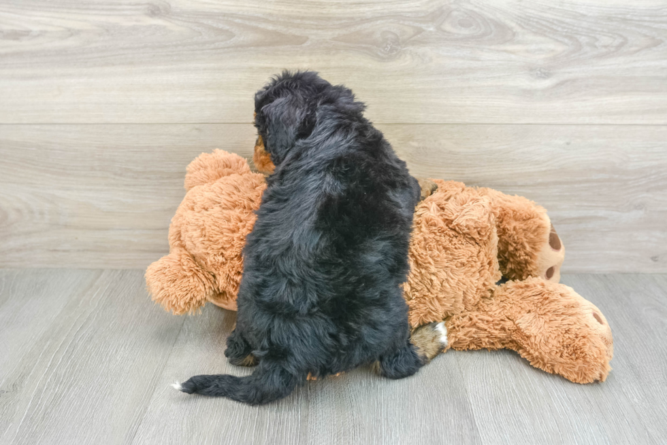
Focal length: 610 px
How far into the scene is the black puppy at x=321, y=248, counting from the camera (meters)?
Looks like 0.627 meters.
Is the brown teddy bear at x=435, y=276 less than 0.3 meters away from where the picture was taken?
no
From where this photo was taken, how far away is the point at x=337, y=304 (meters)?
Roughly 0.635 meters.
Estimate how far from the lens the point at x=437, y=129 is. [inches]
I'd say 32.8 inches.
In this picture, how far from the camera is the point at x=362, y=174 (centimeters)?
Maybe 64.3 centimeters.
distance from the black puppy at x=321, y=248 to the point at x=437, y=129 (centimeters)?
roughly 30.0 centimeters
